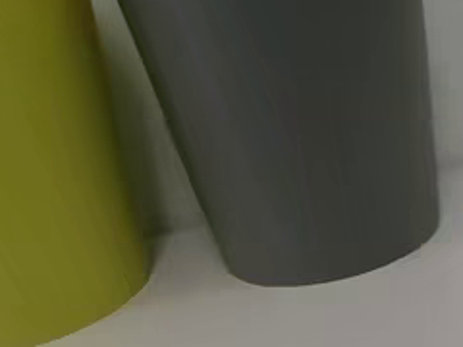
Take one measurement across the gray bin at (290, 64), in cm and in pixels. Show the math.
Actual size: about 16.4 cm
Edge pixels: (168, 121), (424, 48)
Size in pixels = sqrt((424 - 168)^2 + (121 - 48)^2) = 266 px
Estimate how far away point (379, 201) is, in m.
0.47
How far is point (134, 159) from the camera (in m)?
0.62
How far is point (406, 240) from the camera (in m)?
0.48
